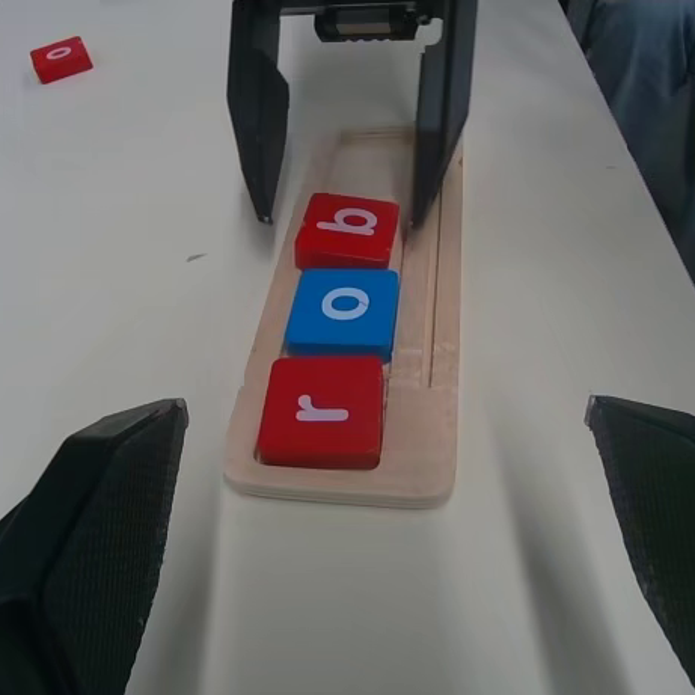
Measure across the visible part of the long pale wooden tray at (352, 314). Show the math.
Physical size ≈ 5.6 cm
Endpoints: (264, 309), (458, 322)
Size in pixels = √((458 - 264)² + (322 - 309)²) = 194 px
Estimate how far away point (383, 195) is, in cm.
21.2
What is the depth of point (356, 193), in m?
0.215
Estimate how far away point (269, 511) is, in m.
0.142
